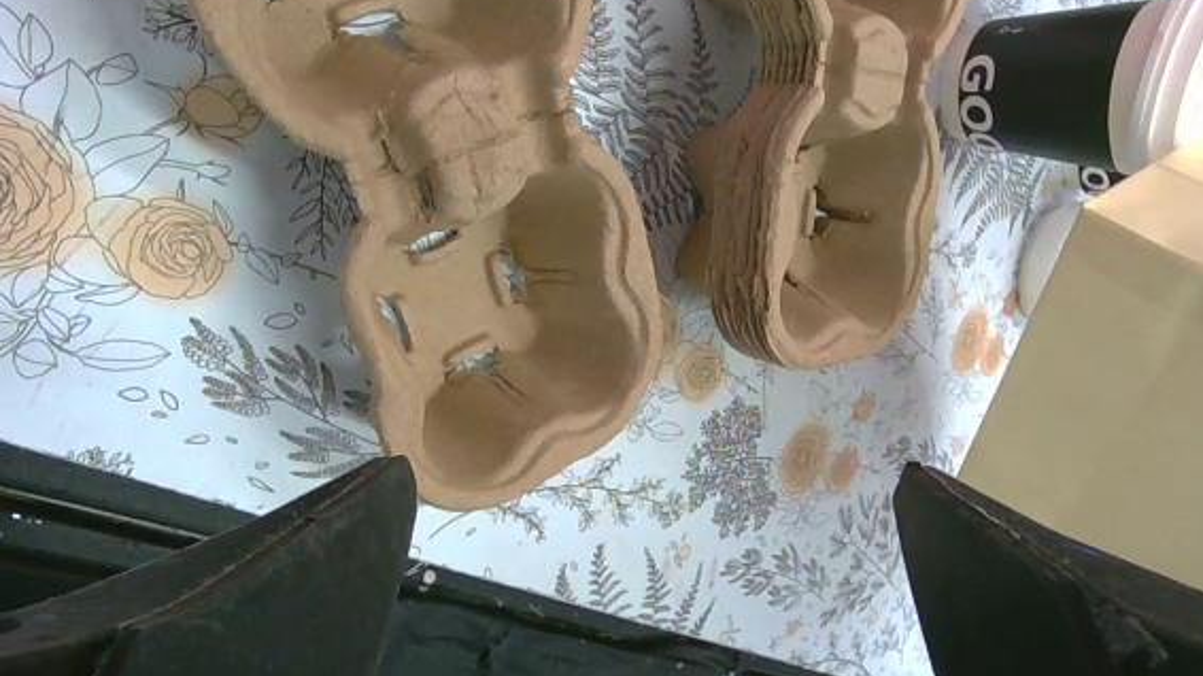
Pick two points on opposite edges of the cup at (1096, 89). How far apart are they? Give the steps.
True size ≈ 7.5 cm
Edges: (1081, 9), (1111, 168)
Size in pixels = √((1111 − 1081)² + (168 − 9)²) = 162 px
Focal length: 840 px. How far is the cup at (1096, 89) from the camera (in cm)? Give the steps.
Distance from the camera = focal length × true size / size in pixels = 840 × 7.5 / 162 = 38.9 cm
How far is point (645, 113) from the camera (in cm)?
31.2
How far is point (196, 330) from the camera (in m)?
0.227
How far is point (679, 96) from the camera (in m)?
0.321
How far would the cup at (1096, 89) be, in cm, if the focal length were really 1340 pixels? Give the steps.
Distance from the camera = focal length × true size / size in pixels = 1340 × 7.5 / 162 = 62.0 cm
